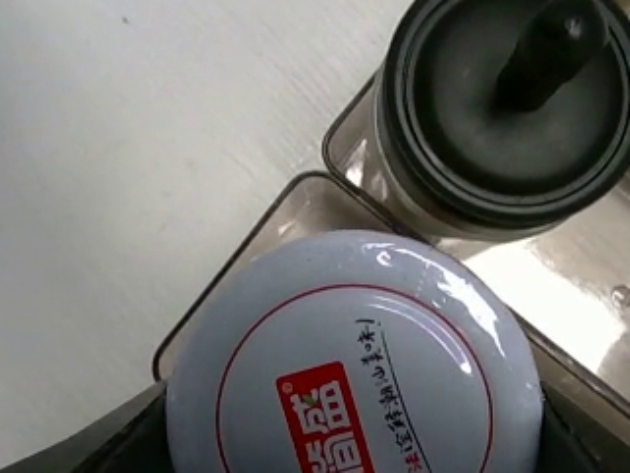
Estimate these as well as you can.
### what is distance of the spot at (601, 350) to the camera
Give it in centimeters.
Maybe 27.4 centimeters.

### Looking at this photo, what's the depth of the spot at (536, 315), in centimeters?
Looks like 27.7 centimeters.

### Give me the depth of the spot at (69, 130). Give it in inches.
11.4 inches from the camera.

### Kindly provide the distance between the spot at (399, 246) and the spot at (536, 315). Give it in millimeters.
Around 170 millimeters.

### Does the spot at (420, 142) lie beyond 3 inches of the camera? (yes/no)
yes

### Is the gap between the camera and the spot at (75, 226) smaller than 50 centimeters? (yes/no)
yes

